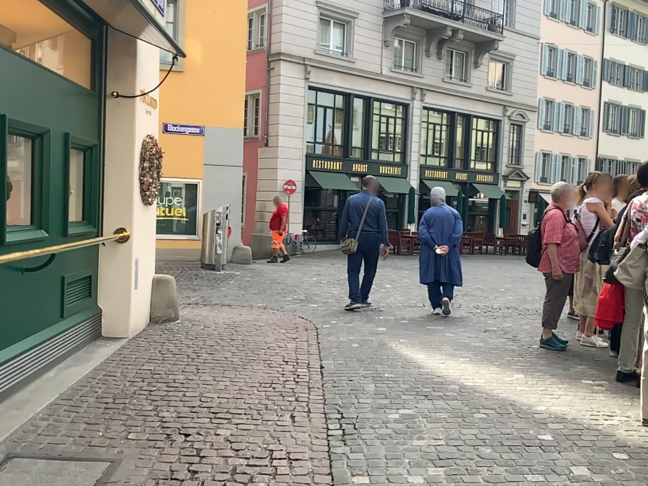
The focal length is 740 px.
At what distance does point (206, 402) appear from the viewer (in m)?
4.79

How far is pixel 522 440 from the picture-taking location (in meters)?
4.15

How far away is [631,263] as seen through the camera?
15.0 ft

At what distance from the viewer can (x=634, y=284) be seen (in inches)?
183

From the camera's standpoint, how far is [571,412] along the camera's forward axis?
465 centimetres

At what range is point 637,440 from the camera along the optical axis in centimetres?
411

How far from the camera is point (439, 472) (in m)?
3.70

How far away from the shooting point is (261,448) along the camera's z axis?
4.02m

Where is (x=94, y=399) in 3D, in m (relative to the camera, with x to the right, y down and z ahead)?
(-1.47, 1.00, 4.77)

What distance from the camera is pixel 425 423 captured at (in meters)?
4.48
